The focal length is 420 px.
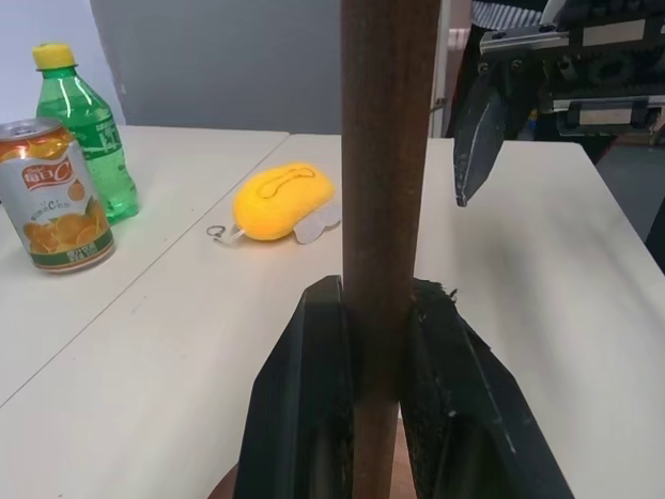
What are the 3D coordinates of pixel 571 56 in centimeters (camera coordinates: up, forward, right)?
(8.0, 17.4, 9.9)

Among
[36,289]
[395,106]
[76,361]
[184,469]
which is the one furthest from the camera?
[36,289]

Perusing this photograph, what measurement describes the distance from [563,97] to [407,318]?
16.2 cm

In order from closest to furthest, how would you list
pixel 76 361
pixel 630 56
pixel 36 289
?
1. pixel 630 56
2. pixel 76 361
3. pixel 36 289

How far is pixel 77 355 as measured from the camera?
0.970 ft

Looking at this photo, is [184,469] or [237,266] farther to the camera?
[237,266]

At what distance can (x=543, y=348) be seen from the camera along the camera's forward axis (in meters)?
0.275

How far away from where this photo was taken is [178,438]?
0.773ft

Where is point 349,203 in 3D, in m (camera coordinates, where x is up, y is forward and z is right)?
(0.008, 0.070, 0.003)

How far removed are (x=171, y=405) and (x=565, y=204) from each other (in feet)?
1.318

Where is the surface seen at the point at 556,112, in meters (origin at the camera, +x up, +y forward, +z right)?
(0.063, 0.193, 0.103)

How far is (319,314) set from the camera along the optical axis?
7.8cm

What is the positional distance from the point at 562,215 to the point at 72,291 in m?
0.455

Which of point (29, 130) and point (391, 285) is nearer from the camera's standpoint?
point (391, 285)

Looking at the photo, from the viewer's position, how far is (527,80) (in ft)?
0.610

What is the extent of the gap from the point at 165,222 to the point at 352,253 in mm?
418

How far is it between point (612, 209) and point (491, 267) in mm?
168

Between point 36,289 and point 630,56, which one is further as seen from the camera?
point 36,289

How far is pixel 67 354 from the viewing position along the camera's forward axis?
296 millimetres

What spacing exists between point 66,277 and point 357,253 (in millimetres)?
390

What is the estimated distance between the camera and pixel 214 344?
296 mm

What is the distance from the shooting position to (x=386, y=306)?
0.244ft

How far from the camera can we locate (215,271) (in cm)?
36.9
